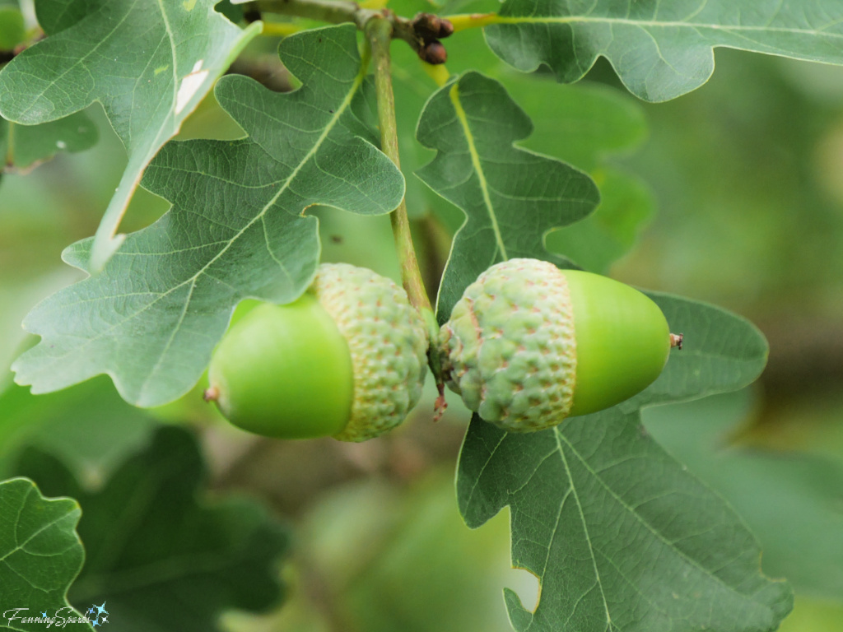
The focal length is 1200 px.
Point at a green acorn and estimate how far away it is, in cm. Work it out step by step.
Position in the image: (550, 345)
Endpoints: (442, 350), (679, 336)
Size in the image = √((679 − 442)² + (350 − 336)²) = 237 px
True size ≈ 2.7 cm
Distance from the camera = focal length × true size / size in the image = 1200 × 2.7 / 237 = 13.7 cm
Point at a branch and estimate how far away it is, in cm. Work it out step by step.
Position in the image: (399, 216)
Endpoints: (373, 21), (440, 415)
Size in the image = √((440 − 373)² + (415 − 21)²) = 400 px
True size ≈ 4.8 cm
Distance from the camera = focal length × true size / size in the image = 1200 × 4.8 / 400 = 14.4 cm
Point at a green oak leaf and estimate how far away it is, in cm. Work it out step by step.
Position in the image: (221, 230)
Endpoints: (43, 392), (363, 62)
Size in the image = √((363 − 43)² + (392 − 62)²) = 460 px
True size ≈ 5.3 cm
Distance from the camera = focal length × true size / size in the image = 1200 × 5.3 / 460 = 13.8 cm
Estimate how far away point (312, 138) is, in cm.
14.6
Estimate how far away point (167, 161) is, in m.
0.141
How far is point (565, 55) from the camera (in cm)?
15.4
